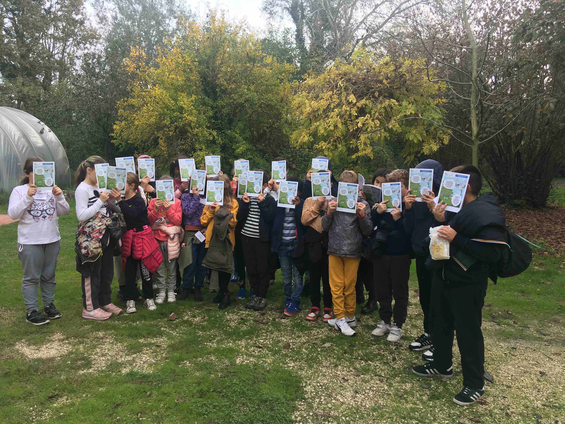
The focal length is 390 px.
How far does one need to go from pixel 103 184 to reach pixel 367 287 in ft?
12.7

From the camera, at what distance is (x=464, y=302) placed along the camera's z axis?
3383 millimetres

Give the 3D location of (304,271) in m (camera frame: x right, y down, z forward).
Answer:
(0.29, 0.80, 5.30)

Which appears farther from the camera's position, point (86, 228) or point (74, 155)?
point (74, 155)

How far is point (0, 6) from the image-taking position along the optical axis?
2178cm

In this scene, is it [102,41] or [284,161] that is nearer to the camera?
[284,161]

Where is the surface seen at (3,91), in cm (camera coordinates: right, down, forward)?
(-1476, -634, 2070)

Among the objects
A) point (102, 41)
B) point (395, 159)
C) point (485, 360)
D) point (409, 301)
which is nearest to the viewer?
point (485, 360)

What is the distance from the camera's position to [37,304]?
487cm

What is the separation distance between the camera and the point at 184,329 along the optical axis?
488 cm

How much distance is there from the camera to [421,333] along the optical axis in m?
4.91

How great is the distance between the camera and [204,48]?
1491 centimetres

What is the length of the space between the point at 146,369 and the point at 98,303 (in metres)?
1.72

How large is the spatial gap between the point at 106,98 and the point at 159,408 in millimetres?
18262

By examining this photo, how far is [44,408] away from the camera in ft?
10.6

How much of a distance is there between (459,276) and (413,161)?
1498 cm

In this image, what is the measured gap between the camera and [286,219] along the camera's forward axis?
17.9ft

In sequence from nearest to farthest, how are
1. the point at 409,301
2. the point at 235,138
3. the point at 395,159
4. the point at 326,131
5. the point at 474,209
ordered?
the point at 474,209 → the point at 409,301 → the point at 326,131 → the point at 235,138 → the point at 395,159

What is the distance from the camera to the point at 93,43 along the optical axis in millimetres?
24875

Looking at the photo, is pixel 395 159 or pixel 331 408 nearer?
pixel 331 408

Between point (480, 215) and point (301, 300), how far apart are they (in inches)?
134

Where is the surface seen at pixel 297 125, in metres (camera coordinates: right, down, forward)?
(0.59, -3.36, 15.18)

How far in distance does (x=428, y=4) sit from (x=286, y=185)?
1345cm
